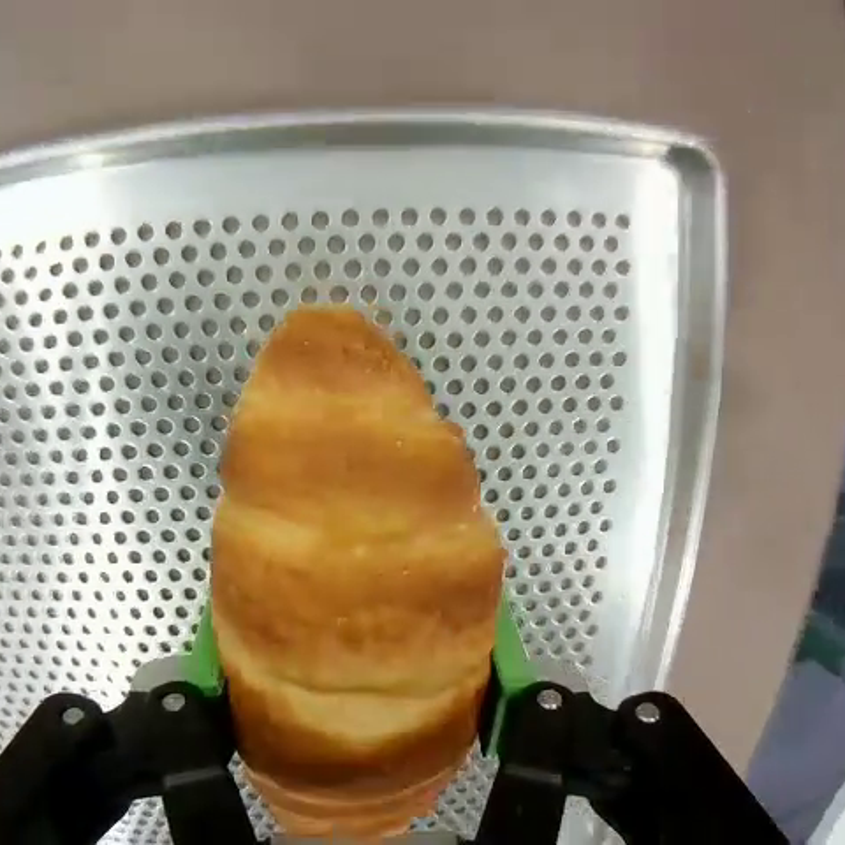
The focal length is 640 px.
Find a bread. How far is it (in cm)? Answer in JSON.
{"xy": [360, 553], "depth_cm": 9.5}
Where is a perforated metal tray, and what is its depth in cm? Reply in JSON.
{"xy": [27, 333], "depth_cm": 17.1}
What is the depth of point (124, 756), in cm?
8.7
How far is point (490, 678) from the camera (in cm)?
11.0
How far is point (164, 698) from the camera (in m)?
0.099
